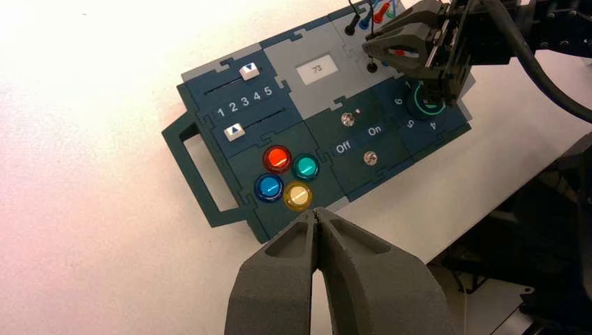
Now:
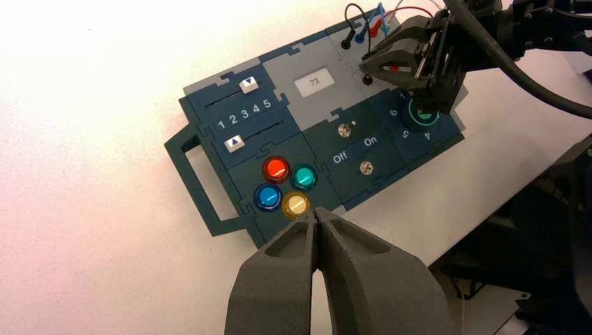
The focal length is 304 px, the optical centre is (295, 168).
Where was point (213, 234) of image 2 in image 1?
[212, 225]
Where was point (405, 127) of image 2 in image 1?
[410, 116]
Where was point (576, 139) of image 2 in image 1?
[582, 132]
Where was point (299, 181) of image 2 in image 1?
[301, 171]
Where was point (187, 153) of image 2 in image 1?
[185, 142]
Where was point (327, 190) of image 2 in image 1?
[330, 181]
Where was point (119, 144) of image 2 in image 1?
[116, 133]
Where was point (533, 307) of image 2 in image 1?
[537, 301]
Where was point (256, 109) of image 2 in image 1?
[257, 97]
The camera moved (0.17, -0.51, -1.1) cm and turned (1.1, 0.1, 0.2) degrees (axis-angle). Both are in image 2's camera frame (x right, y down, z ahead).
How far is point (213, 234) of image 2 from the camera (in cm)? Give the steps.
In image 1: (212, 225)
Lens distortion: small
With the camera's turn undone = (212, 225) rotated by (-1.1, -0.1, -0.2) degrees = (211, 231)
Shift in y = 231 - 234 = -3 px, too small to triangulate
Estimated depth ≈ 32.9 cm
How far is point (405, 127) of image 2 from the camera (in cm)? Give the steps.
In image 1: (410, 116)
Lens distortion: small
With the camera's turn undone = (410, 116) rotated by (-1.1, -0.1, -0.2) degrees = (409, 122)
Shift in y = 122 - 127 = -5 px, too small to triangulate
Estimated depth ≈ 39.6 cm
